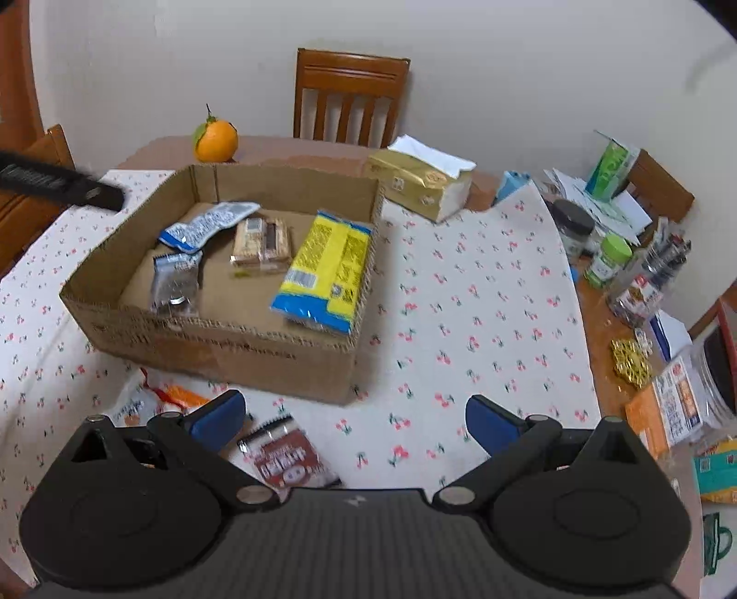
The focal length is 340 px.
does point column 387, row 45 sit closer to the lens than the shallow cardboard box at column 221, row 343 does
no

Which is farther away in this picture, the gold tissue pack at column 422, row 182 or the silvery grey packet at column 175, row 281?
the gold tissue pack

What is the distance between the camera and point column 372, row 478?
22.9 cm

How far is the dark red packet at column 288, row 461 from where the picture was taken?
22.0 cm

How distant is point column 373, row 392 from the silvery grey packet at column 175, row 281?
20.6 cm

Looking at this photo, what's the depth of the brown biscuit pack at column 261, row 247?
32.2 cm

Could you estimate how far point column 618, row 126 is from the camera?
89.5 cm

